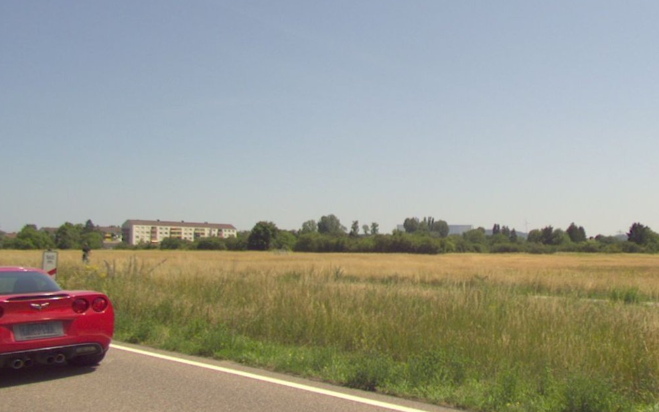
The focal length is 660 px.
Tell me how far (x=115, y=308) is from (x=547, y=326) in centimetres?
482

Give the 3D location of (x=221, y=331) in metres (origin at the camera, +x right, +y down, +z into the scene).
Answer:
(-1.67, 1.93, 10.62)

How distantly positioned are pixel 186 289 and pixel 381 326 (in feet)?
23.6

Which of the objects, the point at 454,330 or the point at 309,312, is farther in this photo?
the point at 309,312

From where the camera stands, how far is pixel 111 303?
663 centimetres

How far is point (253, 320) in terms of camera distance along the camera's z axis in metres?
10.5

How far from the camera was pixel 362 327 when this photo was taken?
885cm

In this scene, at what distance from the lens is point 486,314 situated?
10016 mm

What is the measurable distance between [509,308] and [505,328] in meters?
1.64

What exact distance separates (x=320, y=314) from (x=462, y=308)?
8.60ft

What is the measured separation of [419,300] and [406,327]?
297 cm

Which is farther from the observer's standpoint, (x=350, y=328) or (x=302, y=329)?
(x=302, y=329)

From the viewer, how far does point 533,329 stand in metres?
8.74

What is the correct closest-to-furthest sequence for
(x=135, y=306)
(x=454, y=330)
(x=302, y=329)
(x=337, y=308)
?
(x=135, y=306)
(x=454, y=330)
(x=302, y=329)
(x=337, y=308)

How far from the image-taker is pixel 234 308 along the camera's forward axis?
429 inches

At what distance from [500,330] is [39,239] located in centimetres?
1058

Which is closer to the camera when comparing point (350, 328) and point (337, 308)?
point (350, 328)

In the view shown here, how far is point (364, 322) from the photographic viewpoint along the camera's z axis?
881 cm

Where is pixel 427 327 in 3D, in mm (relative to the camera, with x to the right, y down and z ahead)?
(1296, 1564, 8614)

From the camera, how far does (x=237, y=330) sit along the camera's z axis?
1073 cm

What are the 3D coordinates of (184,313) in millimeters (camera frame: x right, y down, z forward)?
(-2940, 2154, 13939)

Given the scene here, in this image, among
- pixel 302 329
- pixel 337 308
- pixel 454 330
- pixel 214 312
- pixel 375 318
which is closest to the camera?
pixel 454 330

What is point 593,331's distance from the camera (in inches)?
335
